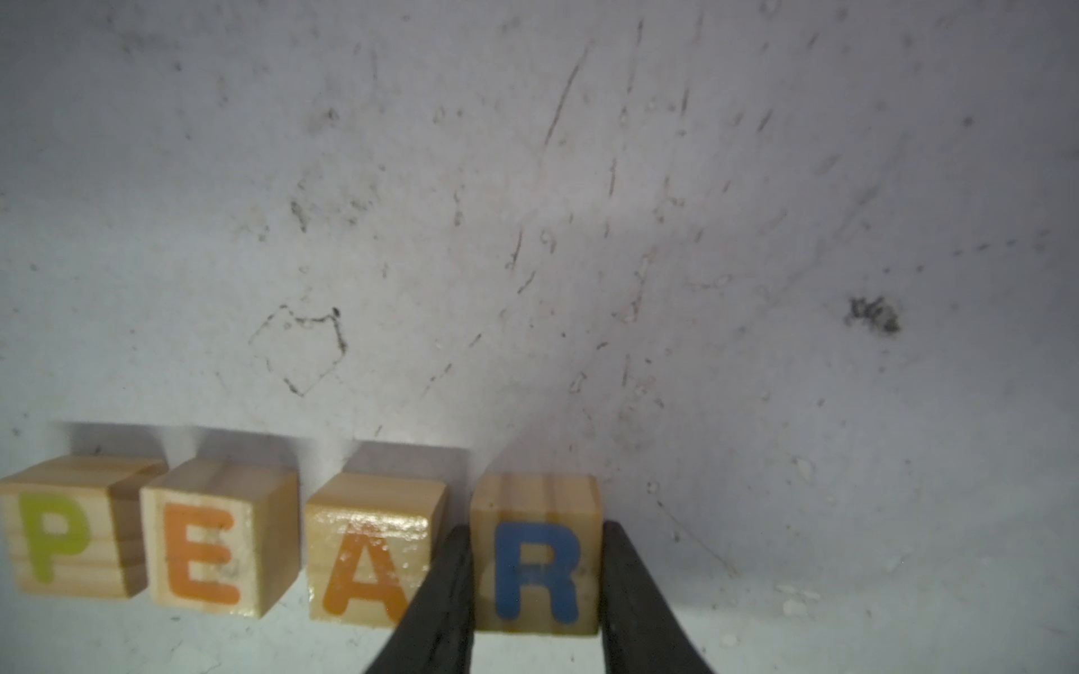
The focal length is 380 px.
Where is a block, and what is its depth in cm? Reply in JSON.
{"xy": [534, 515], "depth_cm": 8.3}
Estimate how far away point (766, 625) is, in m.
0.10
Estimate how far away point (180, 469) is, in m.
0.10
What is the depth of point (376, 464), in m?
0.10
